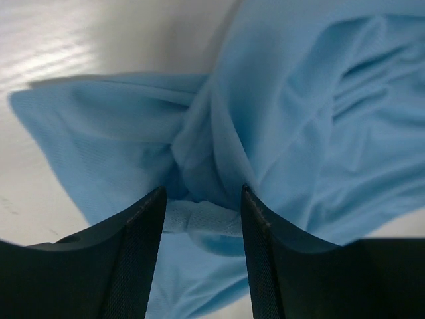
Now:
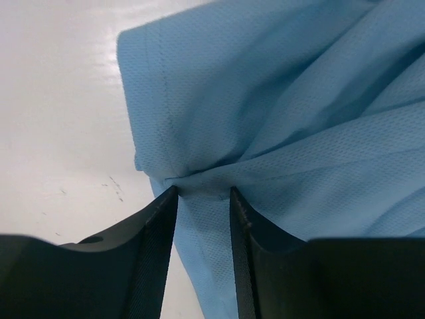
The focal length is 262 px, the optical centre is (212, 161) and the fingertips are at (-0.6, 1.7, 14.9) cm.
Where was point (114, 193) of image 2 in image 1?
[2, 208]
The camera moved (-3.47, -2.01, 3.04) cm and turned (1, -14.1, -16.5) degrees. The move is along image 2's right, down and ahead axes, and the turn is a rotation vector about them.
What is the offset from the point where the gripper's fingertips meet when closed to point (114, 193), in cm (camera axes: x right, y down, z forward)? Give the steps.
Match in image 1: (2, 208)
Lens distortion: small
Without the rotation = (2, 208) rotated by (-1, 14.1, 16.5) degrees = (87, 161)
Disparity in y = 161 - 193 = -32 px
Pixels from centre = 161 - 161 = 0 px
Depth = (focal length · move down - pixels from centre · move ahead) / disparity = (262 · (-2.01) - 0 · 3.04) / (-32) = (-526.62 - 0) / (-32) = -526.62 / (-32) = 16.5 cm
Right of the camera = (x - centre x) · depth / focal length = (114 - 212) · 16.5 / 262 = -6.2 cm
Down from the camera = (y - centre y) · depth / focal length = (193 - 161) · 16.5 / 262 = 2.0 cm
Offset = (right, down, depth) - fingertips = (-6.2, 2.0, 16.5) - (-0.6, 1.7, 14.9) = (-5.6, 0.3, 1.6) cm
Would the fingertips close on that exact spot? no
